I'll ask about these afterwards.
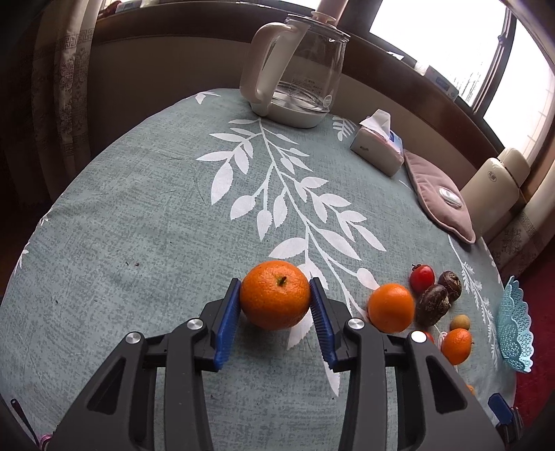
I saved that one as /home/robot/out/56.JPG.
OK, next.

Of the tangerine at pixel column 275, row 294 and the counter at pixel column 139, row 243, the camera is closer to the tangerine.
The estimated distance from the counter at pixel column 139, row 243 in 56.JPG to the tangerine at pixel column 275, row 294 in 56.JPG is 9.7 centimetres.
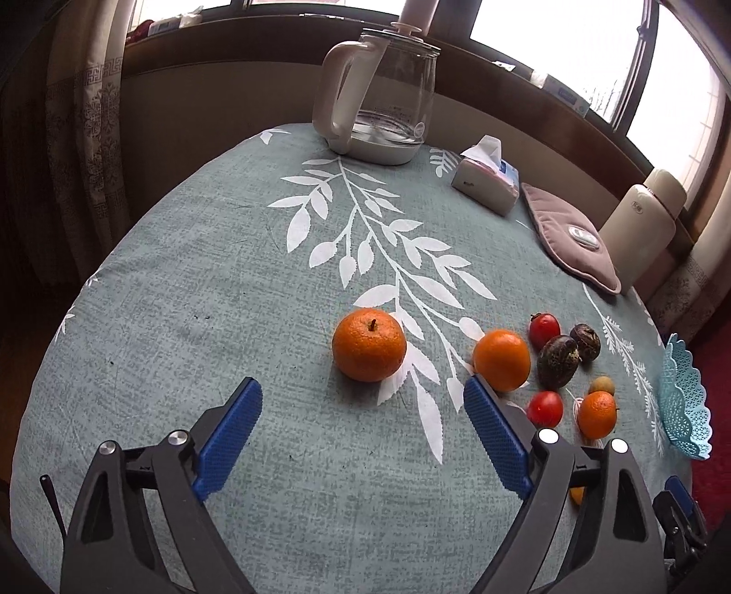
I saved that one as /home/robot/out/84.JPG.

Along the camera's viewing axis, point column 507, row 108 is 41.5 centimetres out.
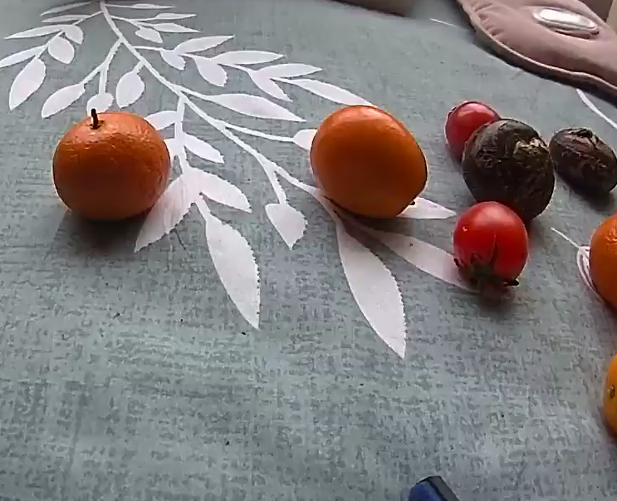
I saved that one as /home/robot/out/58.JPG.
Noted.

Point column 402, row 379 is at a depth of 13.5 centimetres.
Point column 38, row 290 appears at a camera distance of 13.7 centimetres.
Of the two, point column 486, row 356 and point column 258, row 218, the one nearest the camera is point column 486, row 356.
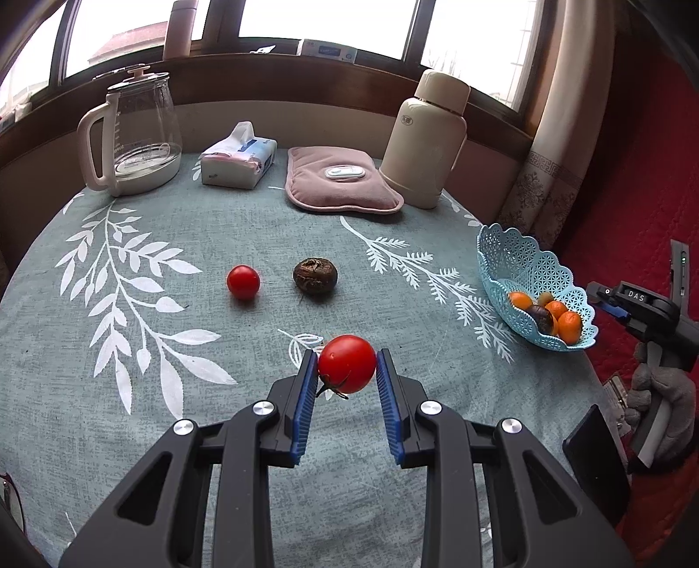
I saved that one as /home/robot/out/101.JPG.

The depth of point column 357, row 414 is 17.5 centimetres.
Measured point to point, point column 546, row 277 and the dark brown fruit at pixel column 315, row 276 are 35.5 centimetres apart.
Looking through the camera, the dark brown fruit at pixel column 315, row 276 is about 23.7 centimetres away.
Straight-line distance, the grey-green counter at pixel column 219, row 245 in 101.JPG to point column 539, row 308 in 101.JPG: 34.6 centimetres.
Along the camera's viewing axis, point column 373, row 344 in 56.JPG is 6.3 centimetres out.
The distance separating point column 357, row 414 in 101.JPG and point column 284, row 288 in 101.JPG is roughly 13.2 centimetres.
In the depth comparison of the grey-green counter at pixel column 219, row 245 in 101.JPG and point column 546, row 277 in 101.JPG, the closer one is the grey-green counter at pixel column 219, row 245 in 101.JPG.
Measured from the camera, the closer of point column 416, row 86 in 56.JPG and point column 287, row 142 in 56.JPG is point column 287, row 142 in 56.JPG.
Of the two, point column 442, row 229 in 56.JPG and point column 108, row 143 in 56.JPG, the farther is point column 108, row 143 in 56.JPG.
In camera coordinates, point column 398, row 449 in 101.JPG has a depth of 6.5 centimetres.
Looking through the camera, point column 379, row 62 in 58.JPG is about 28.6 centimetres away.
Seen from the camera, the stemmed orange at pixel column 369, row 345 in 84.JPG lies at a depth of 13.5 centimetres.
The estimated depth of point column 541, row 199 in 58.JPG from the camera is 19.1 centimetres.
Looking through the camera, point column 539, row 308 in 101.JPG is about 22.7 centimetres away.
